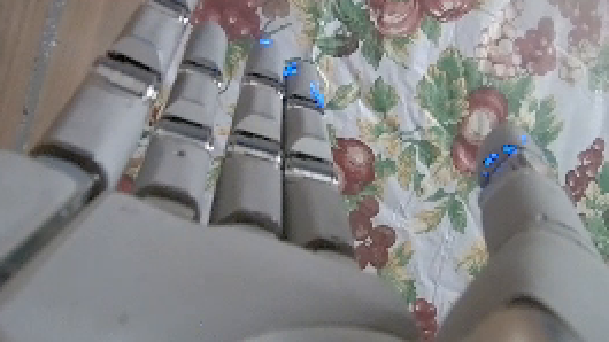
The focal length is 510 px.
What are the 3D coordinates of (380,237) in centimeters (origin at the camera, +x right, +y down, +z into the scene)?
(8.7, 6.7, 59.3)

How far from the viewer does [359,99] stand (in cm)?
56.2

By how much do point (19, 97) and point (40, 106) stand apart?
0.032 metres

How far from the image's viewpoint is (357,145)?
57.0 cm

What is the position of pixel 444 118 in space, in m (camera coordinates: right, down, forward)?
(0.161, -0.058, 0.579)

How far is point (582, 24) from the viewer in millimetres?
582

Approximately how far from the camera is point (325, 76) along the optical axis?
55.1cm

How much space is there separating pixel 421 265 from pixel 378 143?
143 mm

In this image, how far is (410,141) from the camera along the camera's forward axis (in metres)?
0.578

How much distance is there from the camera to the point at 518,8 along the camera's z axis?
567mm

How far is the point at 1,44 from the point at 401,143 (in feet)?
1.424

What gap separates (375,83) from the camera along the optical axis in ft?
1.840

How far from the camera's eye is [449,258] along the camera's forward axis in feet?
2.002

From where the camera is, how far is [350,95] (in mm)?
559

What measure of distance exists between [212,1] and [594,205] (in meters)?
0.505

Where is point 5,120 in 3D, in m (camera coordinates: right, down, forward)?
(-0.136, -0.023, 0.240)
